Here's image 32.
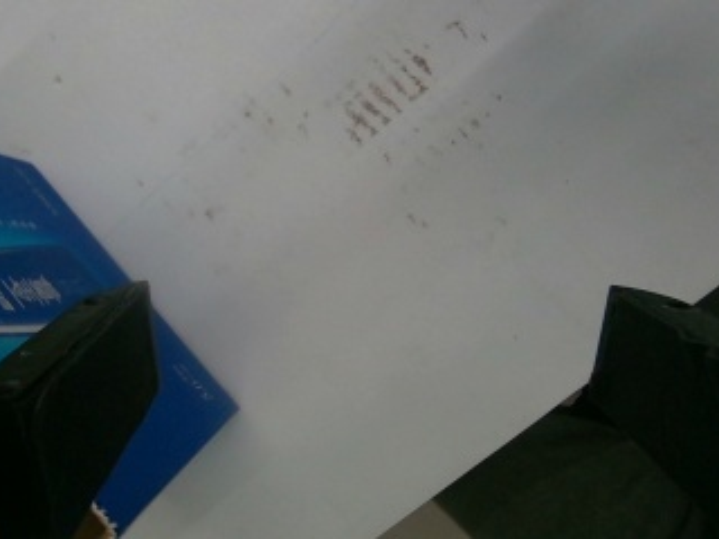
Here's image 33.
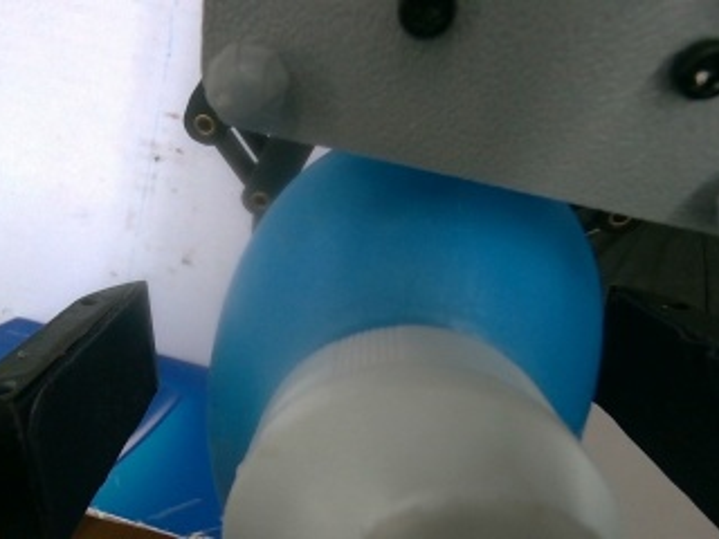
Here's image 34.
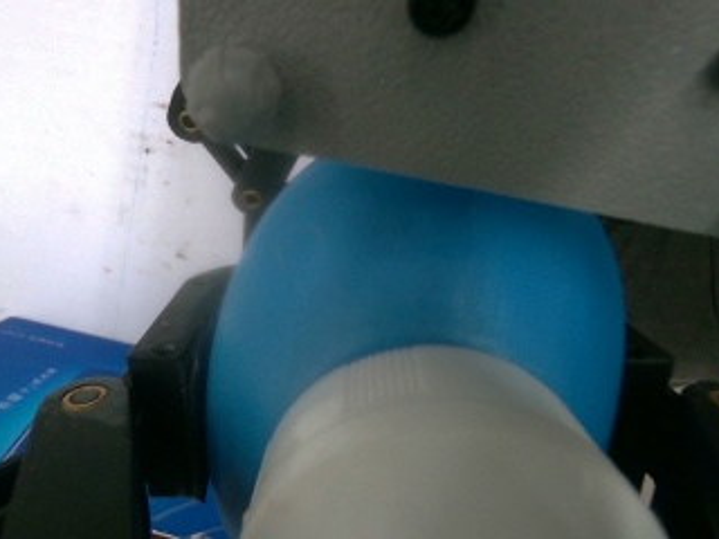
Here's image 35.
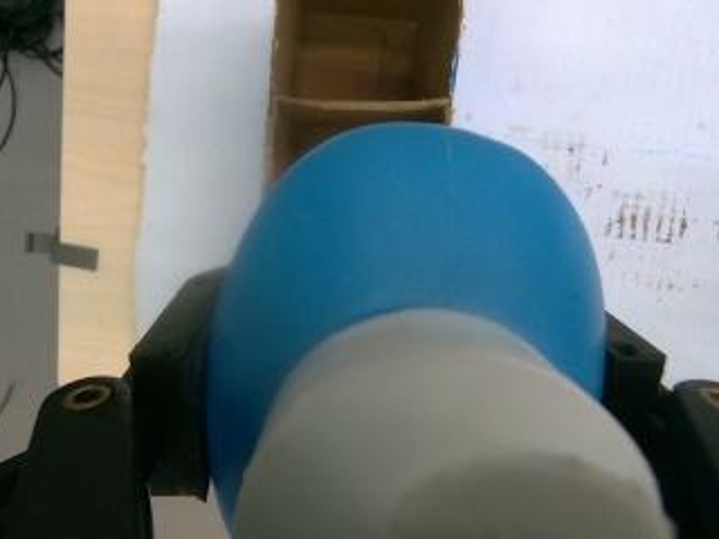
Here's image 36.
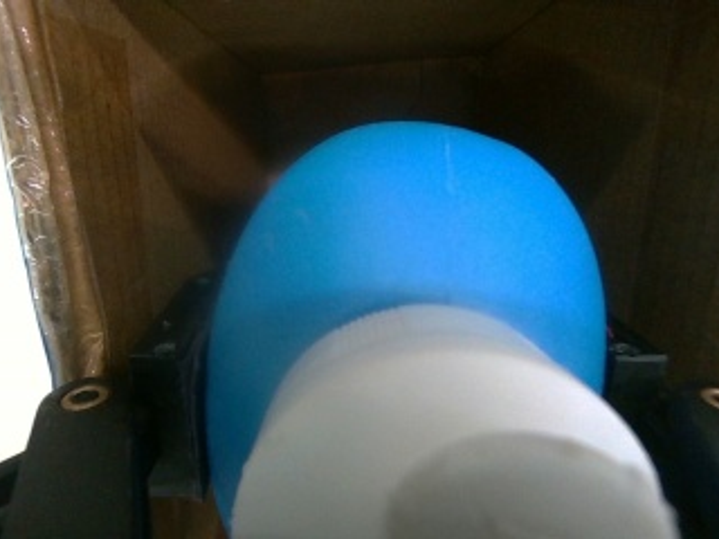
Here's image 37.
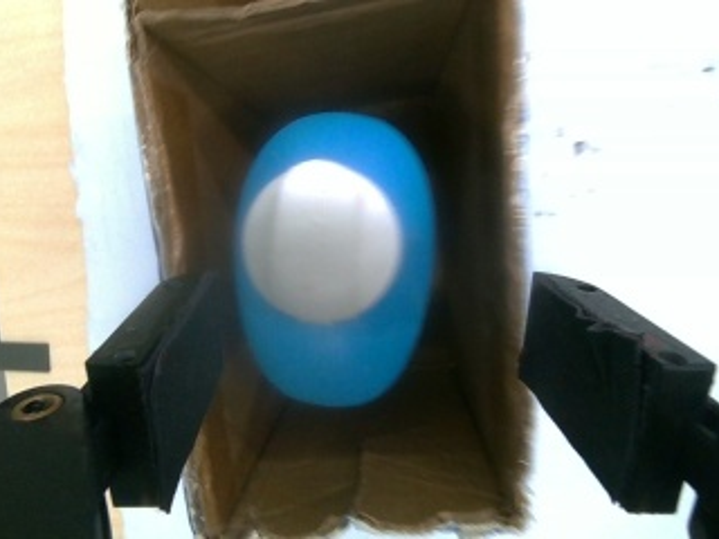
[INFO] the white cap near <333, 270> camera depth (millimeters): 100
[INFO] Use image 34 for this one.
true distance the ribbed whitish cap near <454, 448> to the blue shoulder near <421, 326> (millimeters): 21
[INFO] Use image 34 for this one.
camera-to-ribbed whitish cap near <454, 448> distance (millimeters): 48
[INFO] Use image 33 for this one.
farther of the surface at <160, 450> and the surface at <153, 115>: surface at <153, 115>
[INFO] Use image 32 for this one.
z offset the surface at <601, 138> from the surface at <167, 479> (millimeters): 100
